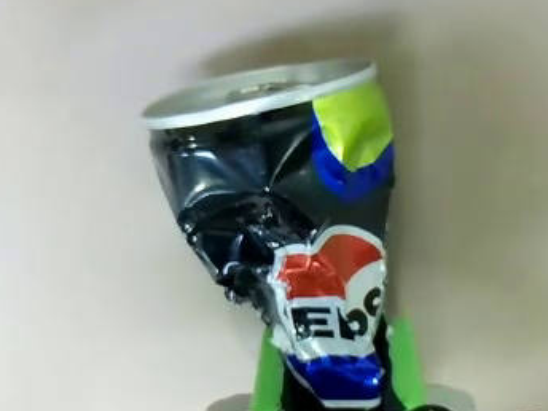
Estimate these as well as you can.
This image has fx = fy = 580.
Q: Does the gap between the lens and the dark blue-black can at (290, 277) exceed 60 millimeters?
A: yes
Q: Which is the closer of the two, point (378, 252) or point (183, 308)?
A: point (378, 252)
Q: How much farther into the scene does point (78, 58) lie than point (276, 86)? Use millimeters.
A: ~51 millimeters
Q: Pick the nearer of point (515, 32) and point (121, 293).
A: point (515, 32)
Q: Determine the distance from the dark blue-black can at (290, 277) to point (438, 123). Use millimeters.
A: ~61 millimeters
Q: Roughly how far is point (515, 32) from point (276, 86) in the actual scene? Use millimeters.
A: ~65 millimeters
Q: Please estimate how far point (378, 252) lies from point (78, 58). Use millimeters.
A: ~100 millimeters
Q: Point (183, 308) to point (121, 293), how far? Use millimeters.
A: ~21 millimeters
